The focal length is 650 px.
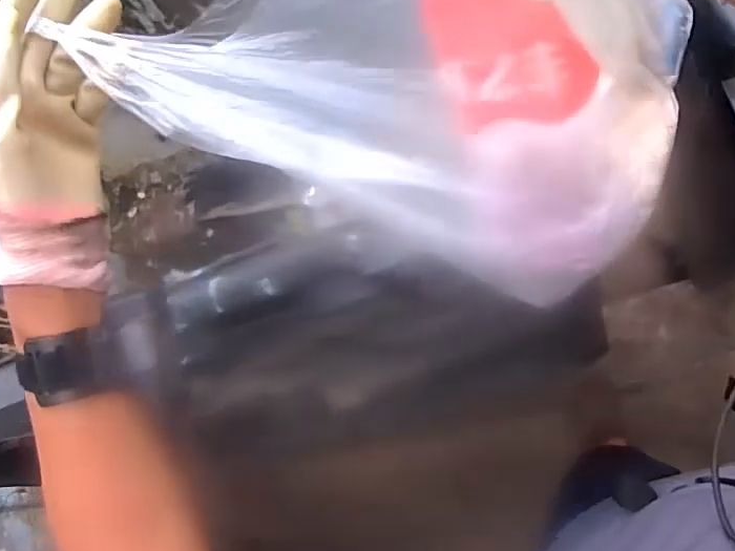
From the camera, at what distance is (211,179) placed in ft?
5.47

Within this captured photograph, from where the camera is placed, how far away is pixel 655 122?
0.37 meters

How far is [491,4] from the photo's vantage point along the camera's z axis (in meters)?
0.31

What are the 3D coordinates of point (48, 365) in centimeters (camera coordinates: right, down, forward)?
(-17.0, 4.6, 30.7)

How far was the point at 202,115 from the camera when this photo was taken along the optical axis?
341 millimetres

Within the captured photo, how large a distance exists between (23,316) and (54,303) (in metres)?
0.02

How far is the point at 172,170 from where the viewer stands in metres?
1.68

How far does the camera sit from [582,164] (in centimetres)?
34.6

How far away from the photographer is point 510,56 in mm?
336

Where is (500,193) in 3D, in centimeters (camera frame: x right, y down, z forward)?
(7.4, -4.6, 35.4)

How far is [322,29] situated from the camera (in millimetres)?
331

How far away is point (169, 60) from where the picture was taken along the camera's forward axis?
334 millimetres

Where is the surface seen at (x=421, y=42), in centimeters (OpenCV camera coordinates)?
(2.6, -12.5, 33.3)
